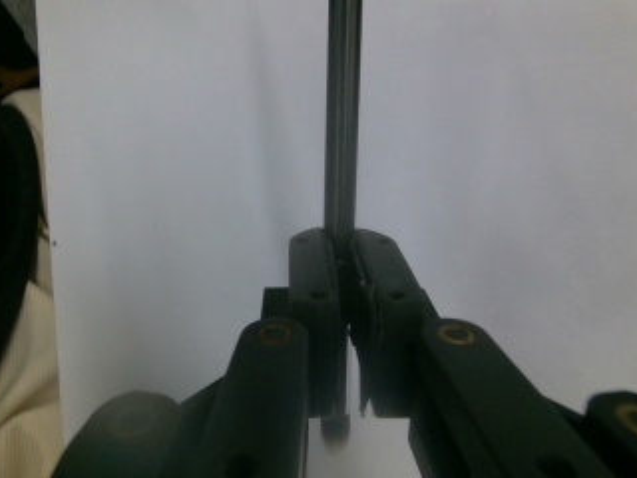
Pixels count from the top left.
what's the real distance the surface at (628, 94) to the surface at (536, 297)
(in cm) 10.1 centimeters.
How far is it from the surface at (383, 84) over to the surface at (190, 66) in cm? 9.3 centimeters.
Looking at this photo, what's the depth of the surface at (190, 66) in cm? 20.5 centimeters.
